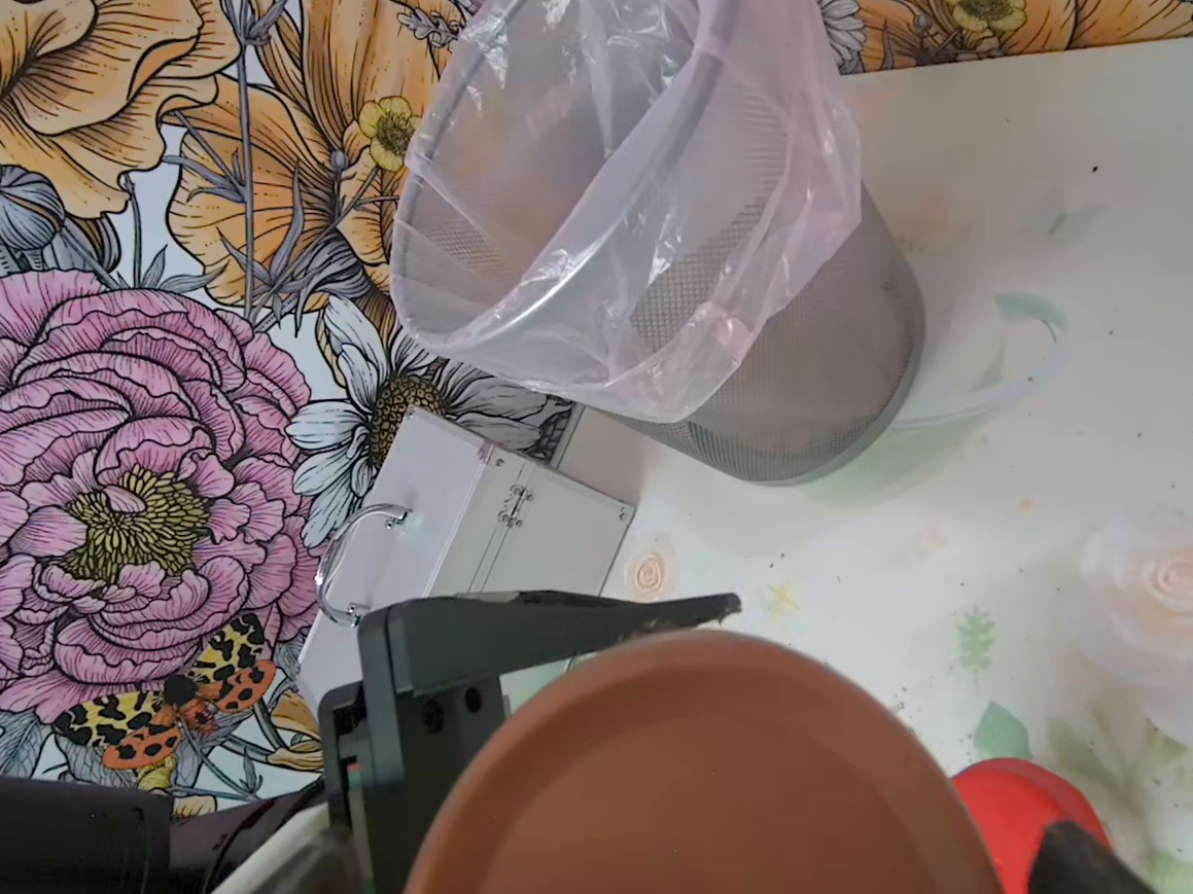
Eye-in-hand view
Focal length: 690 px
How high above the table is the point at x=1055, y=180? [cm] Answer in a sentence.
Relative to the table, the height of the point at x=1055, y=180 is 0.0cm.
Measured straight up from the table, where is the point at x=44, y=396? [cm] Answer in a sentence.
Relative to the table, the height of the point at x=44, y=396 is 37.5cm.
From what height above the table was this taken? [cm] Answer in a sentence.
The lens's height over the table is 44.4cm.
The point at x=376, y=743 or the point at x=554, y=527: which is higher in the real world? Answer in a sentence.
Of the point at x=376, y=743 and the point at x=554, y=527, the point at x=376, y=743 is higher.
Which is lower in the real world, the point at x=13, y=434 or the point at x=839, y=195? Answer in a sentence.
The one that's lower is the point at x=839, y=195.
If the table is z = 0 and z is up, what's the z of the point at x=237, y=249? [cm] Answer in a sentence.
The point at x=237, y=249 is 31.1cm above the table.
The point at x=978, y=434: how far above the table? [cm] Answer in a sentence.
Relative to the table, the height of the point at x=978, y=434 is 0.0cm.
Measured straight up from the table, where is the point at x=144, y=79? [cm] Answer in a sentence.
Measured up from the table, the point at x=144, y=79 is at 40.2cm.
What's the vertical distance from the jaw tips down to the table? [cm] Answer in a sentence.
The tool tip's height over the table is 35.8cm.
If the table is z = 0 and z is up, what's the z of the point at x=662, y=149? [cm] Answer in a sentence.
Relative to the table, the height of the point at x=662, y=149 is 28.5cm.
